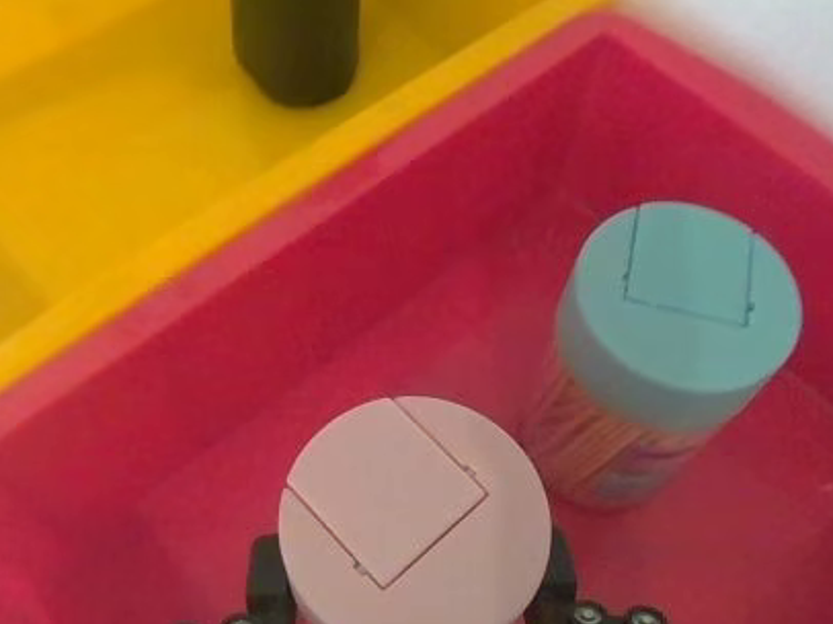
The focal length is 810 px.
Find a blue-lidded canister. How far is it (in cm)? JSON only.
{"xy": [684, 319], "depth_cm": 17.0}
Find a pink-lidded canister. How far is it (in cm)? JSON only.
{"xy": [417, 540], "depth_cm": 15.4}
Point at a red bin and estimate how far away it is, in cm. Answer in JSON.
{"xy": [31, 577], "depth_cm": 21.5}
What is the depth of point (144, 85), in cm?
30.4
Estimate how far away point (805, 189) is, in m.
0.21
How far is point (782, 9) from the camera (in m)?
0.22
